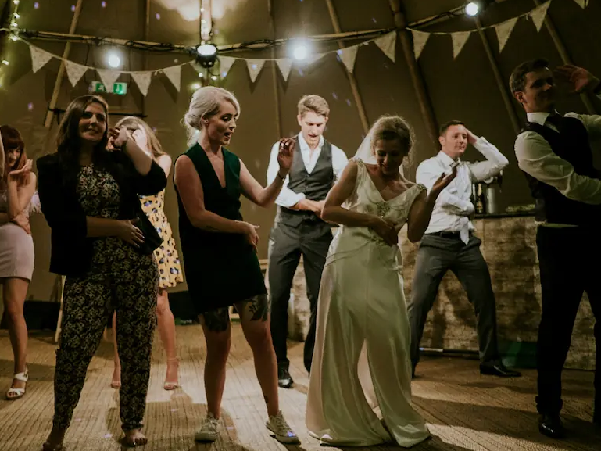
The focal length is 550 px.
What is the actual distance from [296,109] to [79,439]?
468cm

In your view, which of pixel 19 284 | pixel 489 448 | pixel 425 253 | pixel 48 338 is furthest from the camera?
pixel 48 338

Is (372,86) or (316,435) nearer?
(316,435)

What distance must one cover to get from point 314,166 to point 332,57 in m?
3.09

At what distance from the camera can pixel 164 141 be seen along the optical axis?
596 centimetres

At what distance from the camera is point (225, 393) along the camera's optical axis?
2965mm

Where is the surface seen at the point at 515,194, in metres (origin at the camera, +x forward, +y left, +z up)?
(5.61, -2.06, 0.29)

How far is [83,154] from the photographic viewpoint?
206cm

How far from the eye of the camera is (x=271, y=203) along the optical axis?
2347mm

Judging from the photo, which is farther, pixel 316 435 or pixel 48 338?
pixel 48 338

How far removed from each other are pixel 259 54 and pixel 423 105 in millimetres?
1788

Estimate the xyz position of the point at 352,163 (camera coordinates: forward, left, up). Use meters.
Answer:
(2.34, -0.21, 0.25)

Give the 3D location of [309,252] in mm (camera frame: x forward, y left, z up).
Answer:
(3136, -48, -152)

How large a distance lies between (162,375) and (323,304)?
1628mm

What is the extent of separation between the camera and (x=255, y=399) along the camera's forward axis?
9.41 feet

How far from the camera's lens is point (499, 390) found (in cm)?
309

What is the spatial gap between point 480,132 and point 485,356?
2.79 metres

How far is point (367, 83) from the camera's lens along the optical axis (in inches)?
232

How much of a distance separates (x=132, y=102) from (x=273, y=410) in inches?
179

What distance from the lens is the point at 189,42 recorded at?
5916mm

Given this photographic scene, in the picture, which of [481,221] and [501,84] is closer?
[481,221]

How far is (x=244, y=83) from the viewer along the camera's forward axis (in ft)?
19.6

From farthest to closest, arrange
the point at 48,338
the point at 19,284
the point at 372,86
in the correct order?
the point at 372,86 → the point at 48,338 → the point at 19,284
